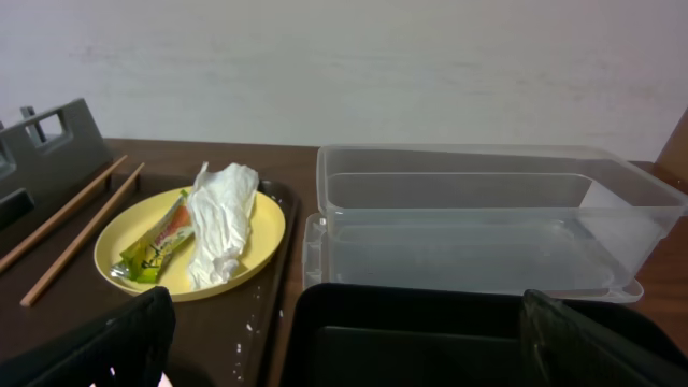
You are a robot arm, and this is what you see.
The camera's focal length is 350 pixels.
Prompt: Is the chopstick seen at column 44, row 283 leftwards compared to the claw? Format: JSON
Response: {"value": true}

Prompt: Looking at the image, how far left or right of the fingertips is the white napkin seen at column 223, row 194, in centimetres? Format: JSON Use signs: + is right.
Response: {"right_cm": -13.9}

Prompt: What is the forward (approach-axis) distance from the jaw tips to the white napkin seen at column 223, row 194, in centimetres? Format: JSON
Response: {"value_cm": 29.4}

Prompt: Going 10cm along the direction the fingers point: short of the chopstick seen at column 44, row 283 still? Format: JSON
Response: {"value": true}

